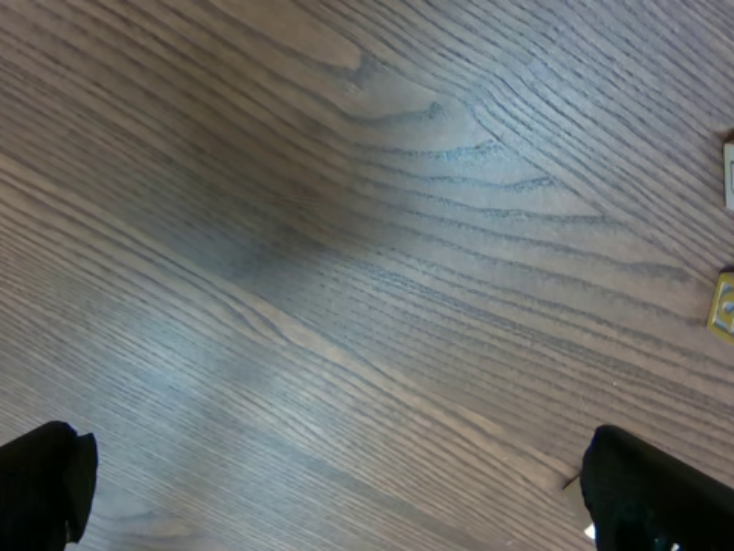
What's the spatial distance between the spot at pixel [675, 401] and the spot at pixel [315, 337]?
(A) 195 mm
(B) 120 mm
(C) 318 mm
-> A
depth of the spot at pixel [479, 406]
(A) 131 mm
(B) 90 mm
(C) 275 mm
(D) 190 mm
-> C
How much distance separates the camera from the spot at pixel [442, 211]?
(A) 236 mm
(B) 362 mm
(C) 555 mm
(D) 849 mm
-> A
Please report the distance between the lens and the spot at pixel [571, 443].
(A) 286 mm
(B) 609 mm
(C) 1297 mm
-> A
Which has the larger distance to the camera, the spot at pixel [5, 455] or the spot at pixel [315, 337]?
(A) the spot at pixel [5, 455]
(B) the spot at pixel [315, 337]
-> B
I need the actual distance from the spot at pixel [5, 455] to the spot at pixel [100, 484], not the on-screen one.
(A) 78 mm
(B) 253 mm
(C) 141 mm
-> B
